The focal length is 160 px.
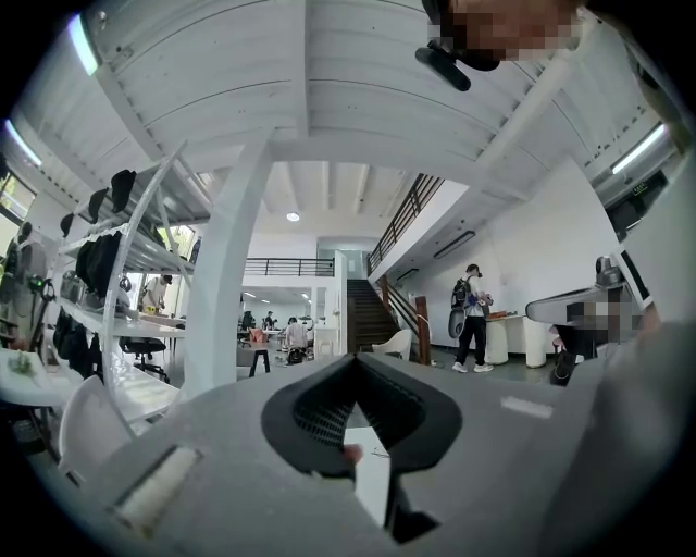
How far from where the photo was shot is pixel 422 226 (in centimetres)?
284.6

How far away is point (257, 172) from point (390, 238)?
4.150 meters

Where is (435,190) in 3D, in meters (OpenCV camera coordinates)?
(1.458, -1.419, 2.492)

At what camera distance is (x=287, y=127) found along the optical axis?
4.074 feet

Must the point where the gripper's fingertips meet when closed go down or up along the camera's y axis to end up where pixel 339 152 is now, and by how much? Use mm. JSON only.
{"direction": "up", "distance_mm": 1189}

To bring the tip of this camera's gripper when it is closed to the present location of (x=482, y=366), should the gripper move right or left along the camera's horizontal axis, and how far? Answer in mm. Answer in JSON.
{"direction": "right", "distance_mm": 1962}

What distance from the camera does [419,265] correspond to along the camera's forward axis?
16.152 feet

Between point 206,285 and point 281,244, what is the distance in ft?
19.636

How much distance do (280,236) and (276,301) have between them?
8.595 feet

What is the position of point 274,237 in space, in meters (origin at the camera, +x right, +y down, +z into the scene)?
(-3.120, -1.421, 6.227)

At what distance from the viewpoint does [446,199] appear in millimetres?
2124

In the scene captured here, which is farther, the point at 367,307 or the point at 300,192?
the point at 300,192

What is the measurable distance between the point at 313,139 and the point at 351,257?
18.467 ft

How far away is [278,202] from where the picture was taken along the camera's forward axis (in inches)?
234.78

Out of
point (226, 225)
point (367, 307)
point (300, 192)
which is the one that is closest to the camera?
point (226, 225)

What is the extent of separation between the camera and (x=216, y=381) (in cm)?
62.2

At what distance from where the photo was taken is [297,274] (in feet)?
19.890

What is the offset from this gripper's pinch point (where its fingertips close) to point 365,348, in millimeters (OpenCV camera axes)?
(130, 670, 1358)

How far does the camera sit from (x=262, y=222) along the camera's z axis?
20.330 feet

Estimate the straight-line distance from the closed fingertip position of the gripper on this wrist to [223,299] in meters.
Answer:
0.993

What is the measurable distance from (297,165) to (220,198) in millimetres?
4803

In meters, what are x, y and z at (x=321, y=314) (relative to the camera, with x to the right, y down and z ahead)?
(-1.122, 1.584, 5.952)

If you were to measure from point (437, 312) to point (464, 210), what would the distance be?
275.1cm

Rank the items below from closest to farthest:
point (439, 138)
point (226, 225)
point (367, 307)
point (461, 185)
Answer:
point (226, 225), point (439, 138), point (461, 185), point (367, 307)

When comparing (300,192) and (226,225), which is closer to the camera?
(226,225)

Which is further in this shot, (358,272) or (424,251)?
(358,272)

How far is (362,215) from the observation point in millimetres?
7104
